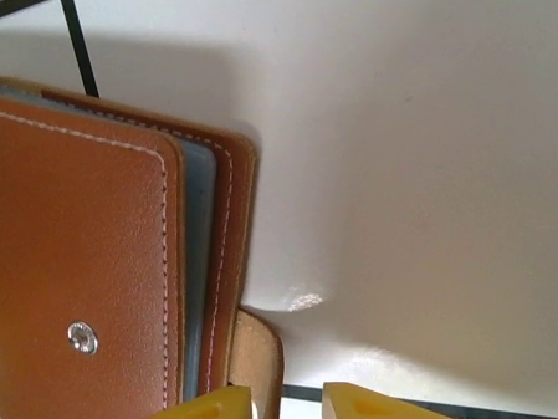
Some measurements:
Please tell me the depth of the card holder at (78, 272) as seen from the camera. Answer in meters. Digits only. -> 0.11
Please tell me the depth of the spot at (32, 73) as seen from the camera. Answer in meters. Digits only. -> 0.12
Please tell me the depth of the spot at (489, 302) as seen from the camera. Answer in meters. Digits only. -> 0.09
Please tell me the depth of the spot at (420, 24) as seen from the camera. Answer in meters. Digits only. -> 0.08
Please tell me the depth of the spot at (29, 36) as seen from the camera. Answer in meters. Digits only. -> 0.12
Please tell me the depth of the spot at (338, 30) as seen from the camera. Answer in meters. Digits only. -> 0.09
